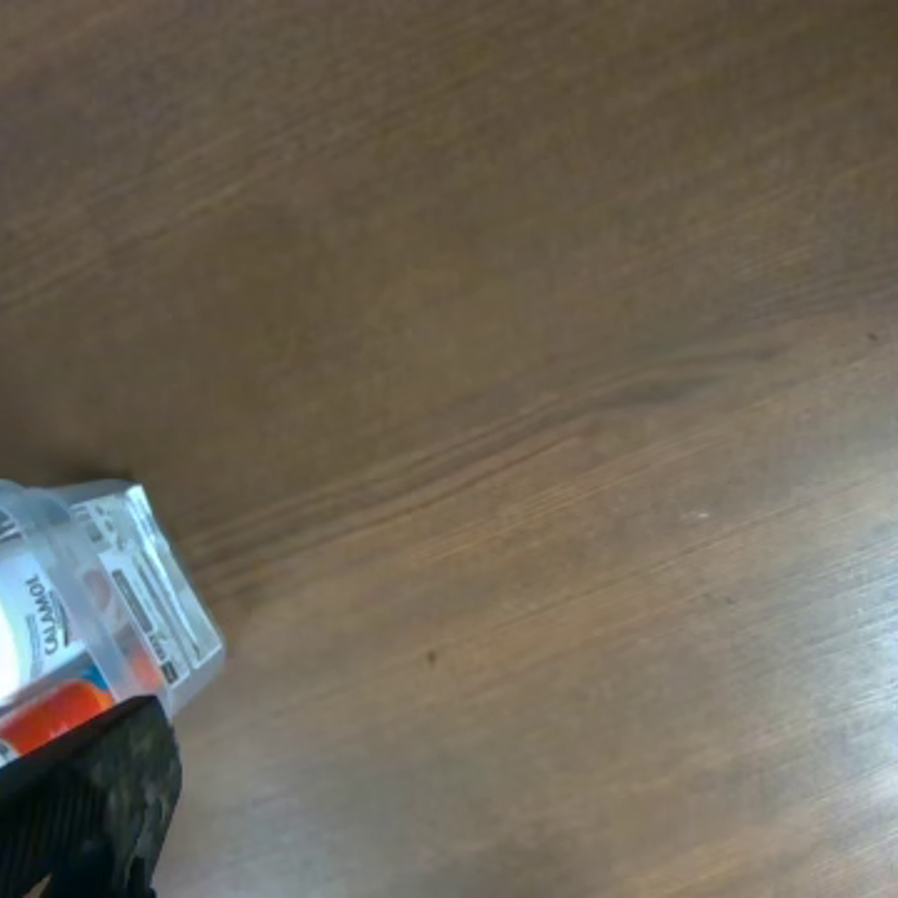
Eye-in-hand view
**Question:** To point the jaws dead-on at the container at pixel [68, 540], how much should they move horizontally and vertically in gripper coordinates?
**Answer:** 20.8 centimeters to the left / 10.3 centimeters down

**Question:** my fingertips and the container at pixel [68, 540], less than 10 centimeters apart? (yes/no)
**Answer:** no

